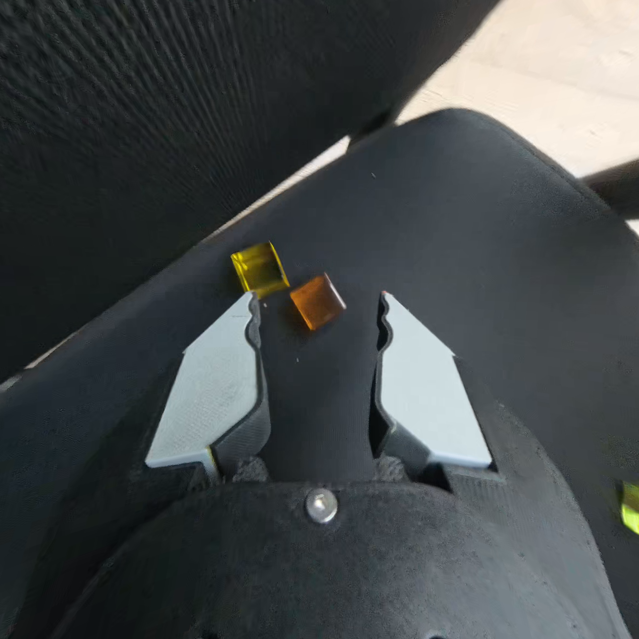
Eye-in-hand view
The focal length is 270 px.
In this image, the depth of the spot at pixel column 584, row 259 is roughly 6.8 inches.
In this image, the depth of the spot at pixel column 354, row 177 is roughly 7.3 inches.
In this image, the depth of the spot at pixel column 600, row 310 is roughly 6.8 inches.
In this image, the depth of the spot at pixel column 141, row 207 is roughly 3.6 inches.
